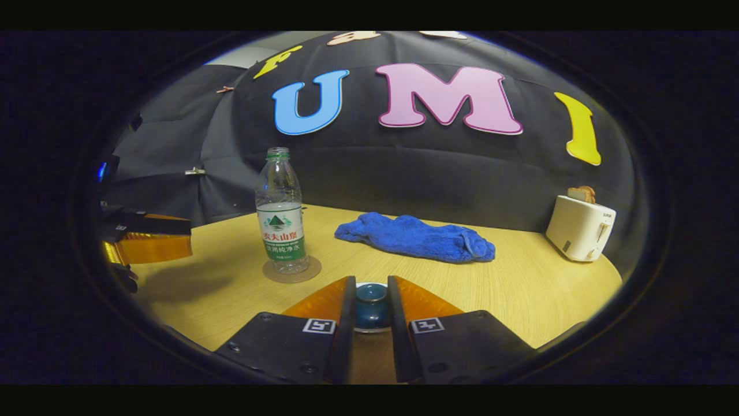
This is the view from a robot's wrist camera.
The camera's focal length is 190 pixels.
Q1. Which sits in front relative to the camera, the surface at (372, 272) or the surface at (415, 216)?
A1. surface at (372, 272)

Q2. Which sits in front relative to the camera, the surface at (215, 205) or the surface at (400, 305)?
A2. surface at (400, 305)

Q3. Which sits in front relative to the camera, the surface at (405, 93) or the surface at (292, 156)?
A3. surface at (405, 93)

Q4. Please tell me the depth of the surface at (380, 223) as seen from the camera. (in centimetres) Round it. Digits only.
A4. 48

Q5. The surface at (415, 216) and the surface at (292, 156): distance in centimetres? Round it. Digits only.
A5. 54

